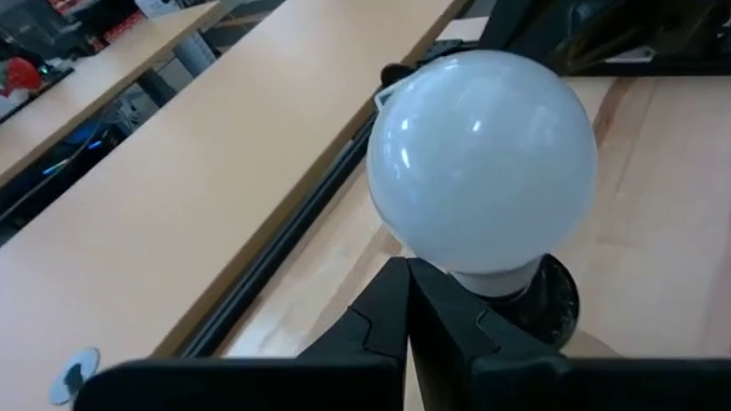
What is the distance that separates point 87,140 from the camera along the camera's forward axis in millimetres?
2003

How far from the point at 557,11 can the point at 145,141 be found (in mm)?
1134

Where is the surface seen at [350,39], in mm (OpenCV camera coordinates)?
(-35, -390, 943)

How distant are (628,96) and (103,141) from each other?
2.29m

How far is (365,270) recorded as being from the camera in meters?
0.47

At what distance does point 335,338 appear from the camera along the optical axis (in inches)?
2.48

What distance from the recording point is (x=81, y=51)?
241.1 centimetres

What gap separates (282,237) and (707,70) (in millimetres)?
550

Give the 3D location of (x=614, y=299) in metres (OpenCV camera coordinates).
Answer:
(0.211, 0.080, 0.336)

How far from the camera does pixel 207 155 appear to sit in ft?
2.75

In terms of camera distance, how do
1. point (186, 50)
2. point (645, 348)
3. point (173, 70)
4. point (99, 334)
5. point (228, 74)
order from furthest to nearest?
1. point (173, 70)
2. point (186, 50)
3. point (228, 74)
4. point (99, 334)
5. point (645, 348)

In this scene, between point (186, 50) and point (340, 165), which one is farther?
point (186, 50)

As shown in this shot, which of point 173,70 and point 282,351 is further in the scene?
point 173,70

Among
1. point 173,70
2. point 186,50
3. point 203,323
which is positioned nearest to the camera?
point 203,323

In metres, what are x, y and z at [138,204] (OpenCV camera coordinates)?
(-0.459, -0.001, 0.818)

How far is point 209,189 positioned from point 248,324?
1.093 ft

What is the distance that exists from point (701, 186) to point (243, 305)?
1.659ft

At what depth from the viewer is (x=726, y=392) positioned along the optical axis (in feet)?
0.11

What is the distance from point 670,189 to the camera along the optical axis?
379mm

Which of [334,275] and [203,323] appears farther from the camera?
[203,323]

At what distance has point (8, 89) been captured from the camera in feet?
6.46

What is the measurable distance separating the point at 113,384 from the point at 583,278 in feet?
1.29

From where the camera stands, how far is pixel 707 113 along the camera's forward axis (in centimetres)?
41.7
